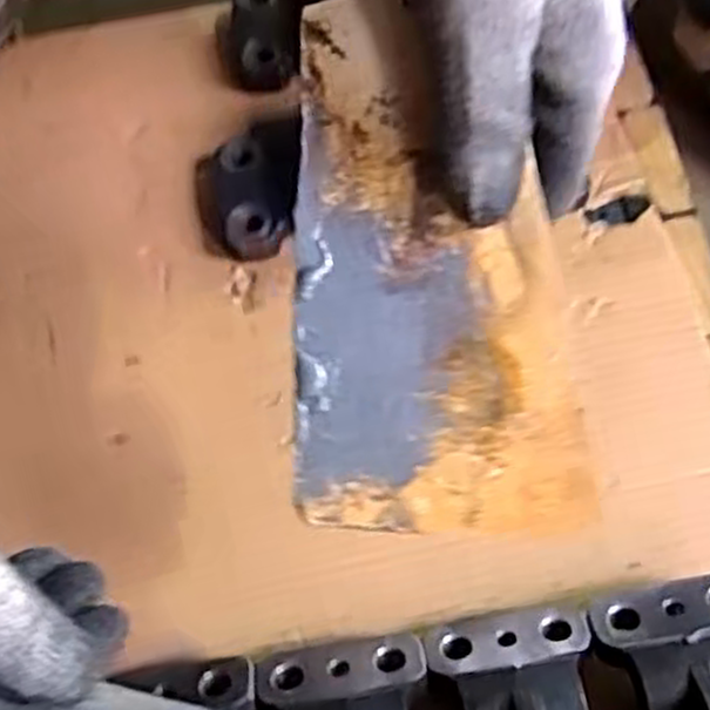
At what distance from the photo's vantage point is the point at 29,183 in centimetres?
61.6

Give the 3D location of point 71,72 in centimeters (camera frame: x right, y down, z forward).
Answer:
(-18.7, -18.4, 64.9)

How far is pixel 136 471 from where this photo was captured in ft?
1.673

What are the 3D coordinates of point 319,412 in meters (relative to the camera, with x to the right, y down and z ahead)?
(-0.012, 0.021, 0.328)

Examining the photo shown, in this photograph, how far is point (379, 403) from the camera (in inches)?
12.81

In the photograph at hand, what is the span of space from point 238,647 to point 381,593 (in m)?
0.078

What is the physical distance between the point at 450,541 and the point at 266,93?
1.047 feet

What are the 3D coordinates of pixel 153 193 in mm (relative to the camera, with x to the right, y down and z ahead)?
(-125, -98, 601)

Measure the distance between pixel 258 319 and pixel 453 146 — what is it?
0.274m

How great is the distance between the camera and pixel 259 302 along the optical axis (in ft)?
1.839

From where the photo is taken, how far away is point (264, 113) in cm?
62.1

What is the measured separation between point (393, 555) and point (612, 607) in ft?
0.383

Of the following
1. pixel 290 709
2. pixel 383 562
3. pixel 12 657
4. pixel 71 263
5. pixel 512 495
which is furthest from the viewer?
pixel 71 263

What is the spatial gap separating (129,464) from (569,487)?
27.9cm

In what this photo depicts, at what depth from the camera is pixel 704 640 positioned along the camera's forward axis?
0.420 meters

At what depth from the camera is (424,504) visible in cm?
32.8

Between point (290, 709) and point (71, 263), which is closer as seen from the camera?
point (290, 709)

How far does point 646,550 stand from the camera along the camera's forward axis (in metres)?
0.487

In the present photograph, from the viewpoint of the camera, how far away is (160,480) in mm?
507

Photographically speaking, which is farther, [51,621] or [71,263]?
[71,263]

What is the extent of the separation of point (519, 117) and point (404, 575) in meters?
0.267

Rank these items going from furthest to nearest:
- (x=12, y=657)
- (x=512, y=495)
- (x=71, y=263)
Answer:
(x=71, y=263), (x=512, y=495), (x=12, y=657)

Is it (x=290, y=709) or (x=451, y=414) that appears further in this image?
(x=290, y=709)
